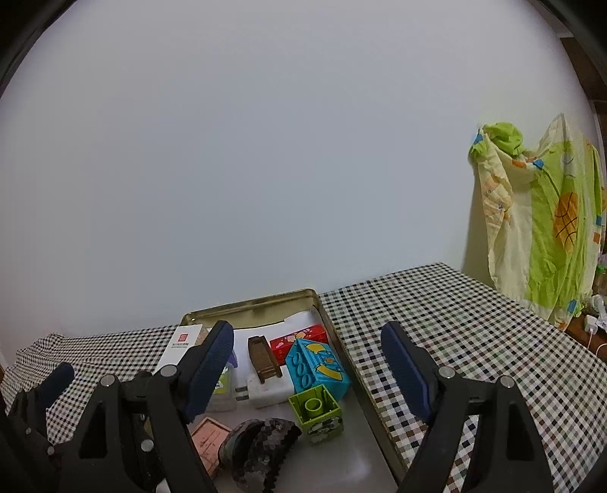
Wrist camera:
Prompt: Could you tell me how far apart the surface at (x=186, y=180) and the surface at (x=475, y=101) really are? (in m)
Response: It comes to 0.640 m.

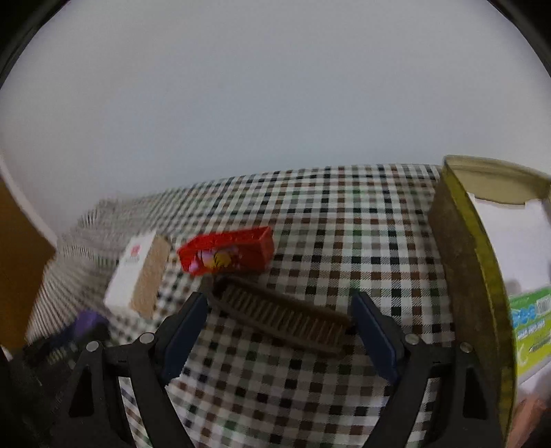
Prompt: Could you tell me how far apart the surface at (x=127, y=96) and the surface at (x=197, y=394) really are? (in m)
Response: It comes to 0.334 m.

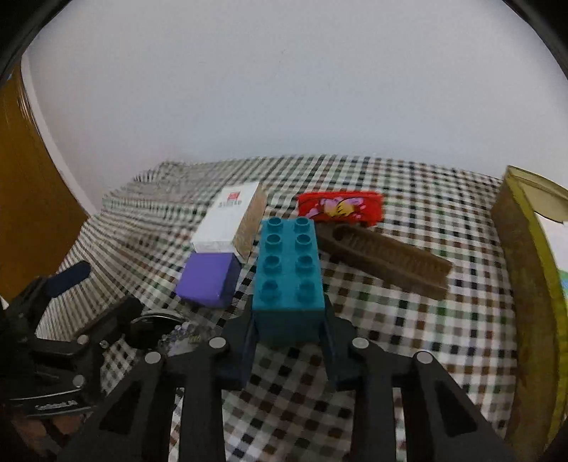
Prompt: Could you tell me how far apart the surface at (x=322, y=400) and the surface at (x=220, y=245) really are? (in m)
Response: It comes to 0.129 m.

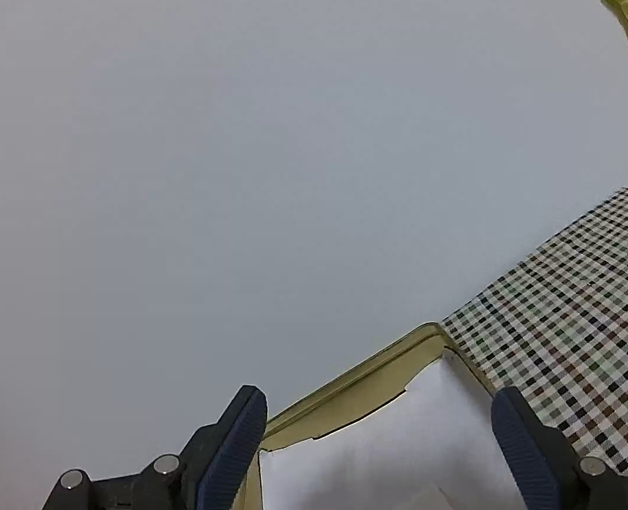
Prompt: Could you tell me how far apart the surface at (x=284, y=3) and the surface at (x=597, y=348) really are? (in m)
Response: It comes to 0.382 m.

